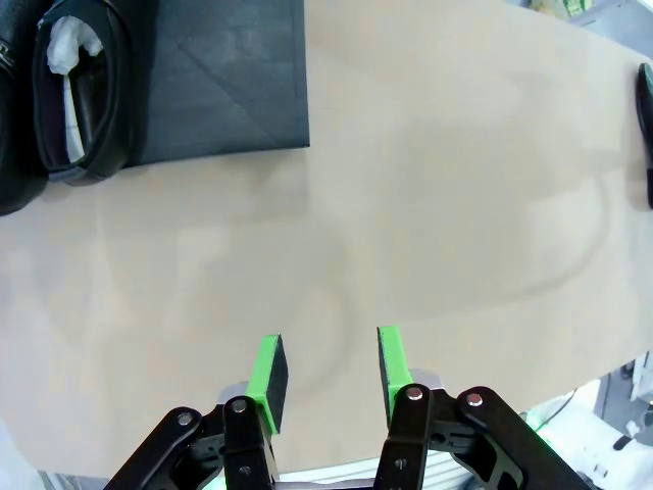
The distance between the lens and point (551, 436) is 62 cm.
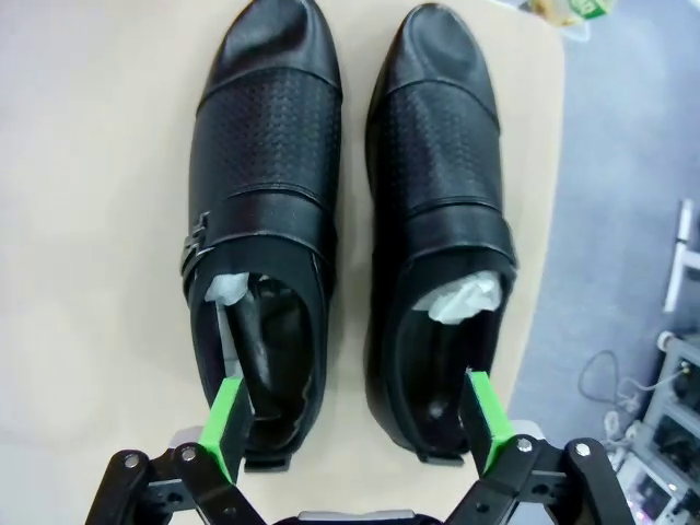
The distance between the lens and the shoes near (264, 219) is 16 cm.
